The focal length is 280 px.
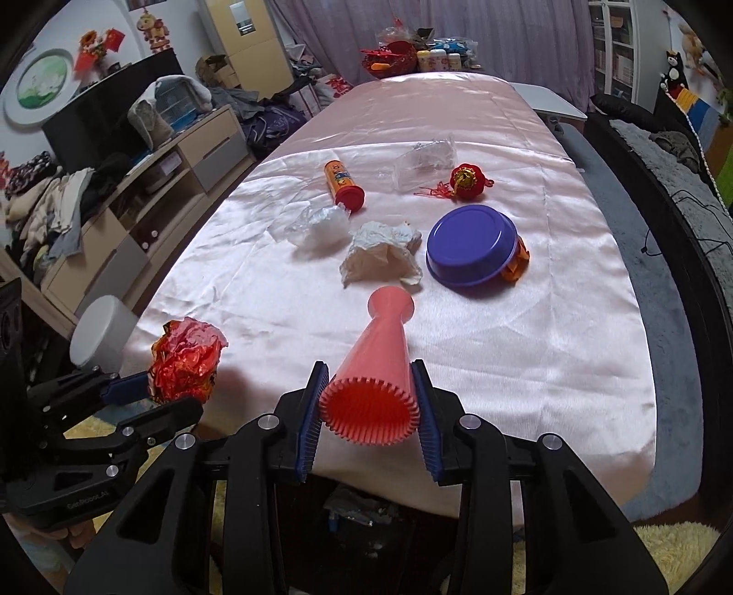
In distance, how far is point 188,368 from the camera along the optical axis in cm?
13.3

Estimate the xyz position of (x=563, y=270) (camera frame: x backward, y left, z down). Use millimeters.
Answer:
(-187, -160, -25)

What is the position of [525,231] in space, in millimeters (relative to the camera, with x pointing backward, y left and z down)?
(-220, -144, -63)

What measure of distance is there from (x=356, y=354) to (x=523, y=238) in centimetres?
19.2

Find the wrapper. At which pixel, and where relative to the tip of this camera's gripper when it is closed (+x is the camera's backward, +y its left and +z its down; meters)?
(187, 361), offset (-0.007, 0.103, -0.002)

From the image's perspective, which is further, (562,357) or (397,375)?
(562,357)

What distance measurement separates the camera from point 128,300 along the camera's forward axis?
99.5 centimetres

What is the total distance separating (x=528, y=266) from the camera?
0.20 metres

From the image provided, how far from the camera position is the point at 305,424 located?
0.08 meters

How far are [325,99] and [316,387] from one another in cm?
242.0

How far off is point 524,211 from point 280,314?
0.814ft

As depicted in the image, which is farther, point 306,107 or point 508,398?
point 306,107

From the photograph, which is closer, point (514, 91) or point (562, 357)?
point (562, 357)

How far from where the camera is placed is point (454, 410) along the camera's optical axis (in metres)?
0.09

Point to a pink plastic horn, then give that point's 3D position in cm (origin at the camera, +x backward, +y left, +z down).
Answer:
(382,347), at (-11.3, -0.7, 1.9)

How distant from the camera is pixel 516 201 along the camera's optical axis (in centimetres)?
24.6

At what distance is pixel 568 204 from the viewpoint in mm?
227

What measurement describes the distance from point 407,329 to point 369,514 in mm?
404

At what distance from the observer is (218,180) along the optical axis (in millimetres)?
1409
